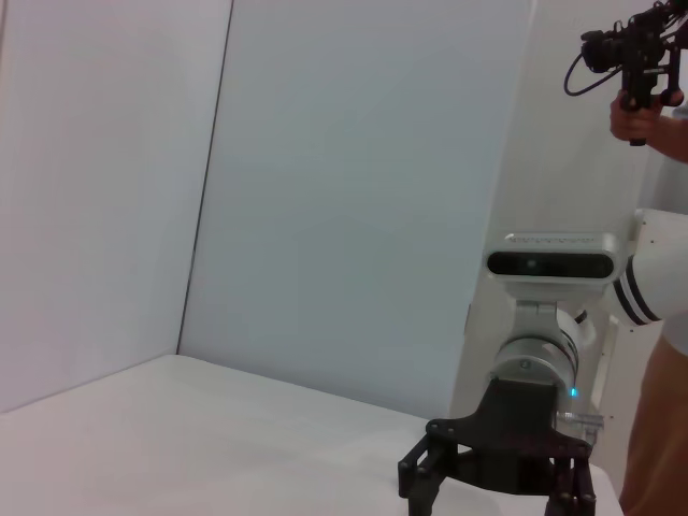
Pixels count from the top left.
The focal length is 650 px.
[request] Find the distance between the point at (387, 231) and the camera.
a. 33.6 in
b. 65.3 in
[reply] a.
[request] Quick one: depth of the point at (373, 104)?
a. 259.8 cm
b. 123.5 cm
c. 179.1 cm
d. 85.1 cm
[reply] d.
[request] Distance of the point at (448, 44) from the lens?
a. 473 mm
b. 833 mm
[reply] b.
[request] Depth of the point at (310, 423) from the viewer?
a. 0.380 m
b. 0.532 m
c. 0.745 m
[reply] c.
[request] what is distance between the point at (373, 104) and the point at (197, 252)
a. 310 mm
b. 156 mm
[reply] a.
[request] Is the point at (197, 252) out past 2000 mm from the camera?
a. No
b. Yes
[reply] a.
